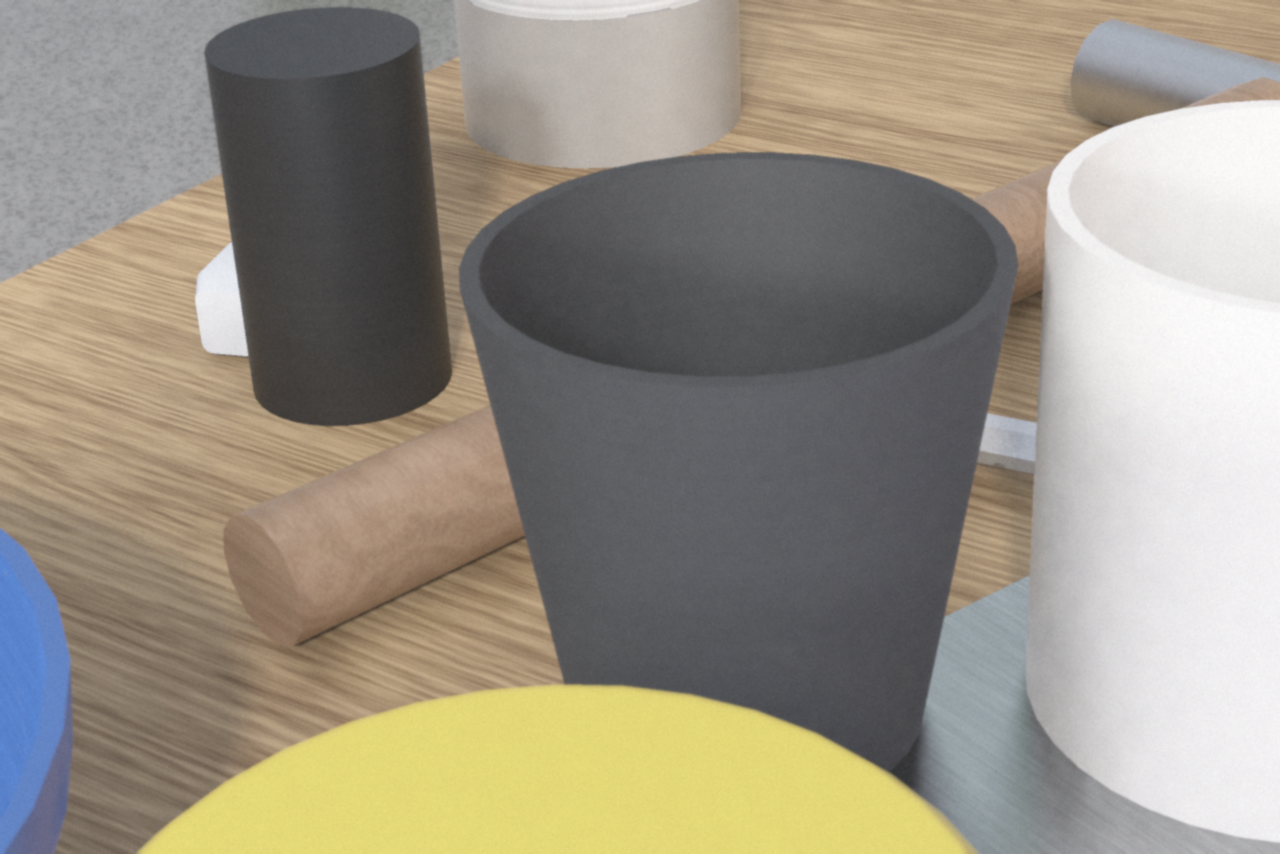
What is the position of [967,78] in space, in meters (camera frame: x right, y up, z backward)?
(0.092, 0.098, -0.626)

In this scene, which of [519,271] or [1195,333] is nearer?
[1195,333]

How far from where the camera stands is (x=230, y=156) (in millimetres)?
443

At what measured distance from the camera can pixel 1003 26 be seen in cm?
66.3

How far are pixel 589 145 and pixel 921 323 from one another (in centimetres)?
23.8

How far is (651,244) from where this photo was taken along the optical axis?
36.4 centimetres

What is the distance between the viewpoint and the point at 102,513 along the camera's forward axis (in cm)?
43.6

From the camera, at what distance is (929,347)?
11.81 inches

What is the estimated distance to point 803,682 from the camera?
0.326 metres

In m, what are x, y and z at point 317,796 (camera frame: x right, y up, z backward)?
(-0.025, -0.028, -0.172)

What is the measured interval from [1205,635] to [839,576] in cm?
5.4

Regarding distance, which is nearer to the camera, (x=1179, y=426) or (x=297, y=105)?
(x=1179, y=426)

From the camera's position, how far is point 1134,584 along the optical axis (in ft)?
1.064

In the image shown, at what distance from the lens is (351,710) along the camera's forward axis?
37.5 centimetres

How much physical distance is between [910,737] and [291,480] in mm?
150

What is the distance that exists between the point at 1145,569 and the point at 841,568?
0.147 feet
